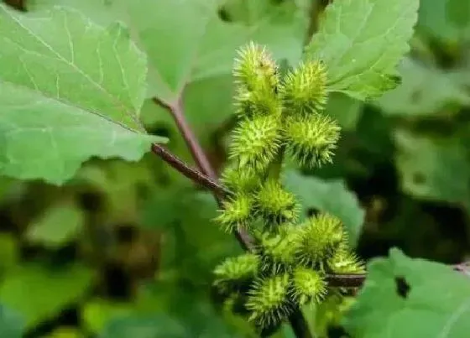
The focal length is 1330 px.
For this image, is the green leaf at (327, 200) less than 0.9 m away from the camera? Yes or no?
Yes.
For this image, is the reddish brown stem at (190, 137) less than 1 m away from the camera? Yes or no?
Yes.
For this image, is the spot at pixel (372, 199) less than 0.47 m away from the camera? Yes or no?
No.
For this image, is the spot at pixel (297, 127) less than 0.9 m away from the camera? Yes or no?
Yes.
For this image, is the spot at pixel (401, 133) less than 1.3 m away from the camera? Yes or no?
Yes.
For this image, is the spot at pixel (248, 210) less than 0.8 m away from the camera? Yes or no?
Yes.
